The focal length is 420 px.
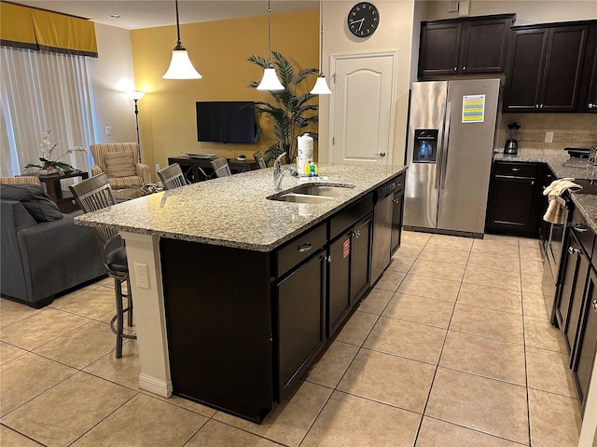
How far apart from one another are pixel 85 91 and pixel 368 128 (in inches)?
177

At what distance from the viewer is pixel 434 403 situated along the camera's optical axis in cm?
211

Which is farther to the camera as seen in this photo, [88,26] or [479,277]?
[88,26]

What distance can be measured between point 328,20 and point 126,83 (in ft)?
13.1

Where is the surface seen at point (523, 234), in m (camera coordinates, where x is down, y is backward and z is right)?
(0.12, -4.87, 2.61)

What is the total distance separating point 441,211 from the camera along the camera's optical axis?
4.96 meters

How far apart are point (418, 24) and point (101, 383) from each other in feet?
15.8

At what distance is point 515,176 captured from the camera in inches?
184

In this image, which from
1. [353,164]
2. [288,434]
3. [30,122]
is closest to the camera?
[288,434]

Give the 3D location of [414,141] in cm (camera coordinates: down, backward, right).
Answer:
(-95, -485, 134)

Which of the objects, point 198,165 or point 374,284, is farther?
point 198,165

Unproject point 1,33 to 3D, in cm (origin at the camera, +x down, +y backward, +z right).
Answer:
(-242, -534, -377)

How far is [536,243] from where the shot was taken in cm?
468

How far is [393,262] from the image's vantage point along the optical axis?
13.5ft

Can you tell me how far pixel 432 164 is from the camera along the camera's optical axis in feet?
15.9

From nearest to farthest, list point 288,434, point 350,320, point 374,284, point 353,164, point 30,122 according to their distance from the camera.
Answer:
point 288,434 < point 350,320 < point 374,284 < point 353,164 < point 30,122

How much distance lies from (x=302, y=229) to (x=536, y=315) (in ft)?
6.99

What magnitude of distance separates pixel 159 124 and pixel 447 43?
16.1 feet

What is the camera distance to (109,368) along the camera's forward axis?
2.40 meters

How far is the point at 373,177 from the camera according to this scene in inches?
132

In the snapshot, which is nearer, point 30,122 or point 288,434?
point 288,434

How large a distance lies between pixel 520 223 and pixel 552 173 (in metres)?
0.84

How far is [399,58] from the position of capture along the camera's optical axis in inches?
185
